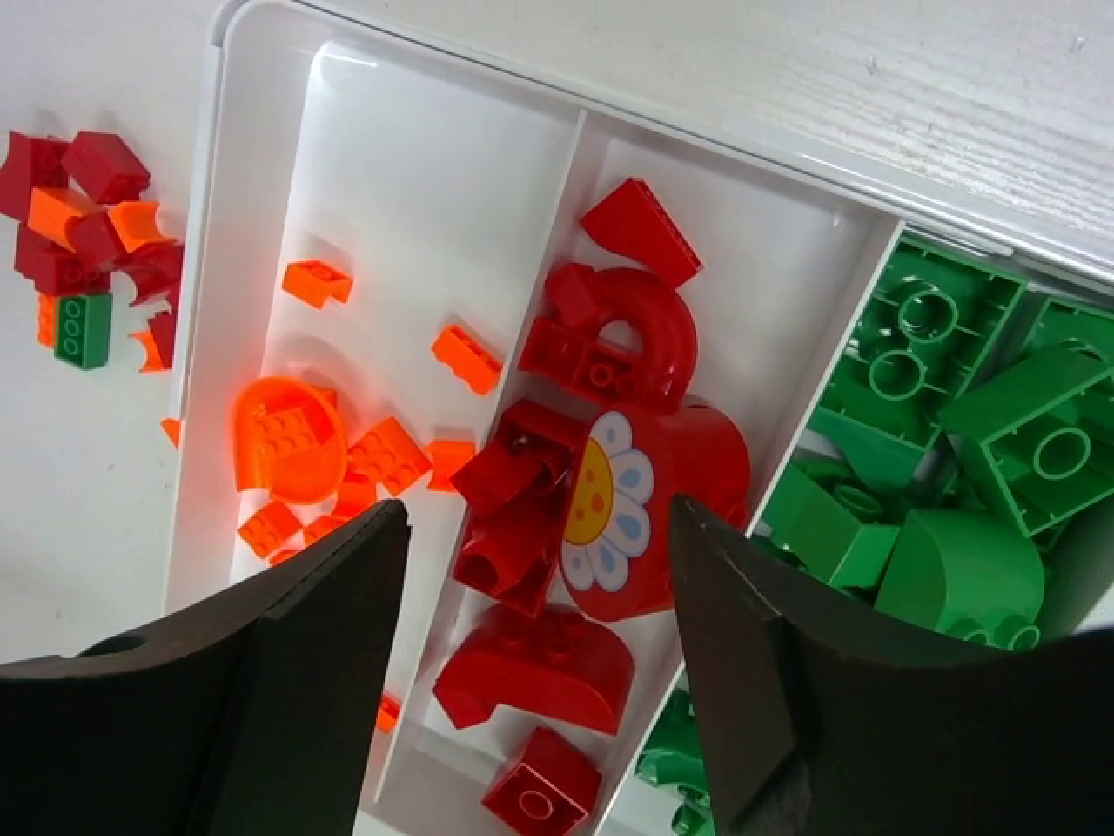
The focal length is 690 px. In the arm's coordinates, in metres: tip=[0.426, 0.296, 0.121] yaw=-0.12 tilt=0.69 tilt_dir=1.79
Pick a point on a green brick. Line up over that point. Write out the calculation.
Green brick: pixel (82, 314)
Spot straight below the gripper: (588, 451)
Gap right in the picture ≈ -0.210 m
Gap up in the picture ≈ 0.035 m
Picture right, in the arm's axes = (cos(yaw), sin(yaw)) = (cos(-0.12), sin(-0.12)) = (0.993, -0.120)
Picture up, in the arm's axes = (-sin(yaw), cos(yaw)) = (0.120, 0.993)
Move = gap right × picture right + gap up × picture up = -0.210 × (0.993, -0.120) + 0.035 × (0.120, 0.993) = (-0.204, 0.060) m
Goal = tip + move = (0.426, 0.296) + (-0.204, 0.060) = (0.222, 0.356) m
Length of the move = √((-0.204)² + 0.060²) = 0.213 m
Lined up already (within 0.02 m)? 0.213 ≥ 0.02, so no
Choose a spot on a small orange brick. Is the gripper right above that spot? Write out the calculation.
Small orange brick: pixel (442, 451)
Spot straight below the gripper: (588, 451)
Gap right in the picture ≈ -0.058 m
Gap up in the picture ≈ -0.011 m
Picture right, in the arm's axes = (cos(yaw), sin(yaw)) = (cos(-0.12), sin(-0.12)) = (0.993, -0.120)
Picture up, in the arm's axes = (-sin(yaw), cos(yaw)) = (0.120, 0.993)
Move = gap right × picture right + gap up × picture up = -0.058 × (0.993, -0.120) + (-0.011) × (0.120, 0.993) = (-0.059, -0.004) m
Goal = tip + move = (0.426, 0.296) + (-0.059, -0.004) = (0.367, 0.292) m
Length of the move = √((-0.059)² + (-0.004)²) = 0.059 m
Lined up (within 0.02 m)? 0.059 ≥ 0.02, so no
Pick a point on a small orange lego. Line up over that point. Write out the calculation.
Small orange lego: pixel (310, 279)
Spot straight below the gripper: (588, 451)
Gap right in the picture ≈ -0.096 m
Gap up in the picture ≈ 0.049 m
Picture right, in the arm's axes = (cos(yaw), sin(yaw)) = (cos(-0.12), sin(-0.12)) = (0.993, -0.120)
Picture up, in the arm's axes = (-sin(yaw), cos(yaw)) = (0.120, 0.993)
Move = gap right × picture right + gap up × picture up = -0.096 × (0.993, -0.120) + 0.049 × (0.120, 0.993) = (-0.089, 0.060) m
Goal = tip + move = (0.426, 0.296) + (-0.089, 0.060) = (0.337, 0.356) m
Length of the move = √((-0.089)² + 0.060²) = 0.107 m
Lined up already (within 0.02 m)? 0.107 ≥ 0.02, so no
